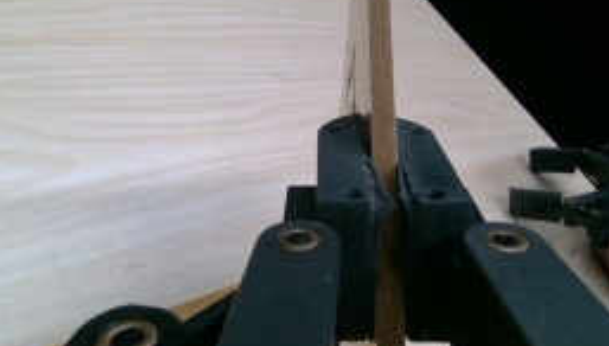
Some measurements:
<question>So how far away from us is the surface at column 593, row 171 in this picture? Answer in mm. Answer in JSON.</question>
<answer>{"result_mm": 434}</answer>
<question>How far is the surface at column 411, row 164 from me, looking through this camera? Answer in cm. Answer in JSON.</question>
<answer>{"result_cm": 9.0}</answer>
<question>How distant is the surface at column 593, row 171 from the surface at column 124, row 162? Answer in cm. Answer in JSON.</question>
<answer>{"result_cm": 38.2}</answer>
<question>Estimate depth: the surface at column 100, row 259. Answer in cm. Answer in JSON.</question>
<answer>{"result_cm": 22.1}</answer>
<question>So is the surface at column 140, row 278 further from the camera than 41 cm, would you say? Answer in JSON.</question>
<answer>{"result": false}</answer>
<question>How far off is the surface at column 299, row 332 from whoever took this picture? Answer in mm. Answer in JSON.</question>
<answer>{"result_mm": 57}</answer>
